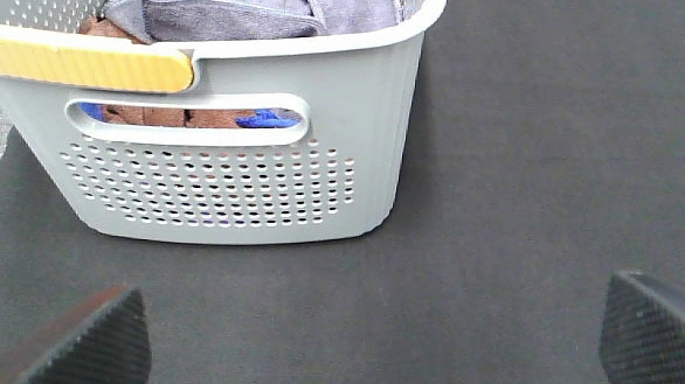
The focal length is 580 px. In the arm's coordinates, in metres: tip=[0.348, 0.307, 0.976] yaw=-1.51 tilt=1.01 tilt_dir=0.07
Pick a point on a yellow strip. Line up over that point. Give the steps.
Yellow strip: pixel (95, 63)
Going straight down, the gripper lands: below the image
Offset right in the image: about -0.122 m
Offset up in the image: about 0.146 m
Image right, in the arm's axes = (cos(yaw), sin(yaw)) = (cos(-1.51), sin(-1.51)) = (0.061, -0.998)
Image up, in the arm's axes = (-sin(yaw), cos(yaw)) = (0.998, 0.061)
Move = offset right * image right + offset up * image up = -0.122 * (0.061, -0.998) + 0.146 * (0.998, 0.061) = (0.138, 0.131) m
Target = tip + move = (0.348, 0.307) + (0.138, 0.131) = (0.486, 0.438) m
Distance to move = sqrt(0.138^2 + 0.131^2) = 0.190 m
Lined up before moving (within 0.02 m)? 0.190 >= 0.02, so no
